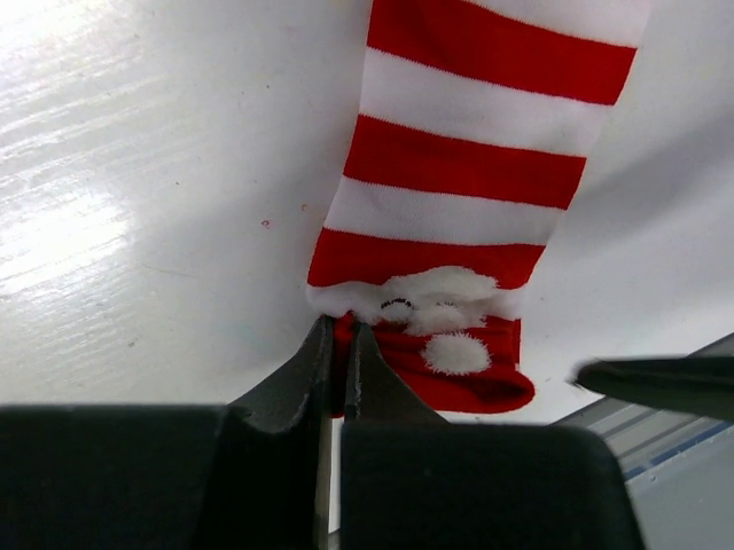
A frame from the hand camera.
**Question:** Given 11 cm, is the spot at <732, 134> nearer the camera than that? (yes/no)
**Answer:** no

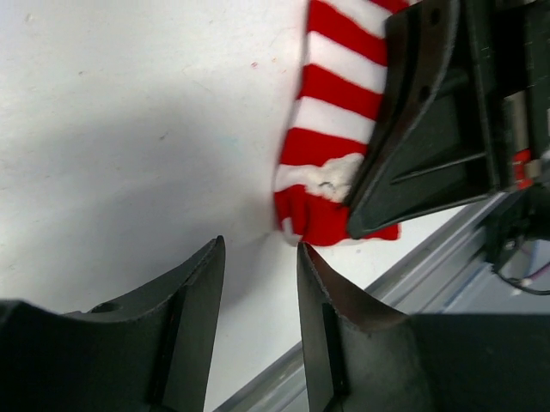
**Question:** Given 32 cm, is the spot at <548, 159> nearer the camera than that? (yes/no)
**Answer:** yes

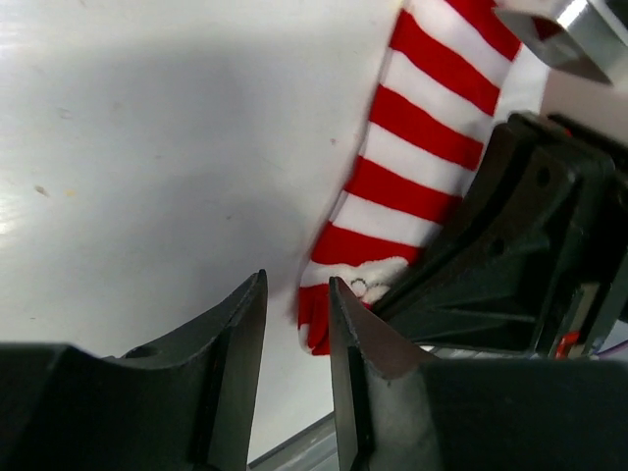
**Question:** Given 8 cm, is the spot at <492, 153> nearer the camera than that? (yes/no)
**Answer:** no

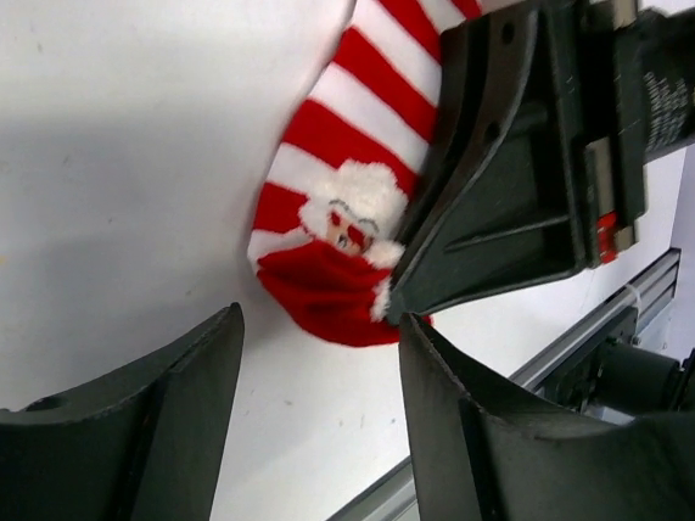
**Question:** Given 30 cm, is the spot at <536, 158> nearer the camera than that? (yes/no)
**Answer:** yes

